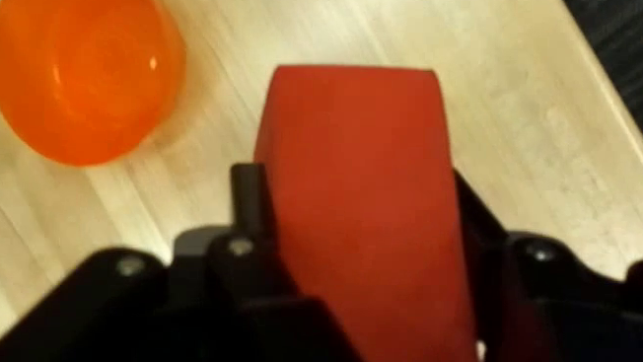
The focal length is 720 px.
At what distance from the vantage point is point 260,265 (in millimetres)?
121

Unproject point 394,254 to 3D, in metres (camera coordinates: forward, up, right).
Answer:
(0.141, -0.014, 0.013)

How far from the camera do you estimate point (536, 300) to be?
113 millimetres

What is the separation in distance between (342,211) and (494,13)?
0.891 ft

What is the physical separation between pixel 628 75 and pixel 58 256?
1138 millimetres

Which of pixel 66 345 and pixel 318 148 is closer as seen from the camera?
pixel 66 345

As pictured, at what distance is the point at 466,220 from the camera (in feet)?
0.490

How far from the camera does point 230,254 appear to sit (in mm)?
122

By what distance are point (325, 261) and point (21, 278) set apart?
0.411m

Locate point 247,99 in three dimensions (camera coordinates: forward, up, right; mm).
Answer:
(425, 49, -44)

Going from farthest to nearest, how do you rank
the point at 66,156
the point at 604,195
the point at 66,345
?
the point at 66,156, the point at 604,195, the point at 66,345

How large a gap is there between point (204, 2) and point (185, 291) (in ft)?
1.081

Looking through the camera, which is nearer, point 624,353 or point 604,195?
point 624,353

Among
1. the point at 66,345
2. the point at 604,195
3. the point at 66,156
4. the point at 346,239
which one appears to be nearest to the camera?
the point at 66,345

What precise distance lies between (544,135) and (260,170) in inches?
10.40

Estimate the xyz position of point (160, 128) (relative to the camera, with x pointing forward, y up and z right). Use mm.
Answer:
(443, 33, -101)

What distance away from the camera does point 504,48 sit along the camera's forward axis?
0.387 meters

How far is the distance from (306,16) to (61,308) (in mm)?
326

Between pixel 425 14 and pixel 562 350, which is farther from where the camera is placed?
pixel 425 14

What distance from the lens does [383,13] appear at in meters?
0.397

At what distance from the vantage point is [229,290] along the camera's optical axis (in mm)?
111

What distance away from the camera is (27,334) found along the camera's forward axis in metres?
0.097

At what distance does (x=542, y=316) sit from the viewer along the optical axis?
0.107 m
